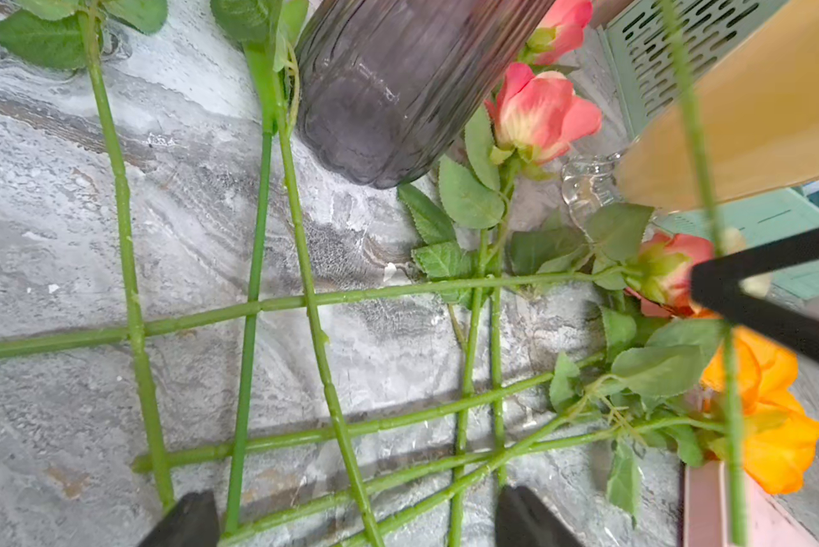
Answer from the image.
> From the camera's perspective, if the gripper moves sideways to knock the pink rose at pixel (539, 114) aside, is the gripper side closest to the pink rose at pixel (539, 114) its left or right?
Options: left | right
right
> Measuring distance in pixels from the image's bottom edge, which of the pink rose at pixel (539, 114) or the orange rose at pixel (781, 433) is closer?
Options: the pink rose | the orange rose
the orange rose
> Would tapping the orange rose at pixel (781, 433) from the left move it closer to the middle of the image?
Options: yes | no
no
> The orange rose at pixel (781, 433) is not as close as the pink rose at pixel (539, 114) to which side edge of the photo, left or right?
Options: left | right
left
